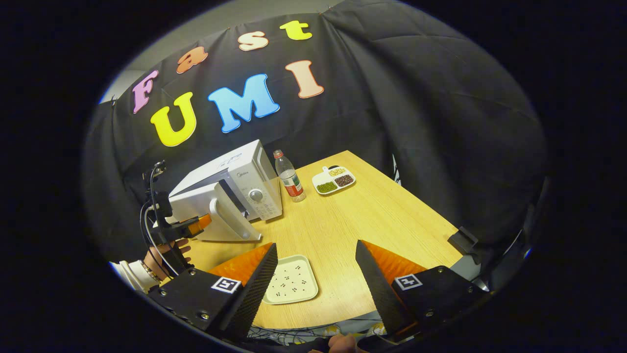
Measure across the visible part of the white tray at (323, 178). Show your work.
Real span: about 16.1 cm
Opposite edges: (313, 185), (349, 171)
Span in pixels = sqrt((349 - 313)^2 + (185 - 171)^2) = 39 px
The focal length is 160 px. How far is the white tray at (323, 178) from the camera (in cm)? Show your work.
Distance from the camera = focal length * real span / span in pixels = 160 * 16.1 / 39 = 66.1 cm
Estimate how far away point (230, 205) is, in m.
0.349
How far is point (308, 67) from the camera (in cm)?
64.3
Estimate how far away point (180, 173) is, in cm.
67.1
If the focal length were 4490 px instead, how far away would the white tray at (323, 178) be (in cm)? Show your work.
Distance from the camera = focal length * real span / span in pixels = 4490 * 16.1 / 39 = 1853.6 cm
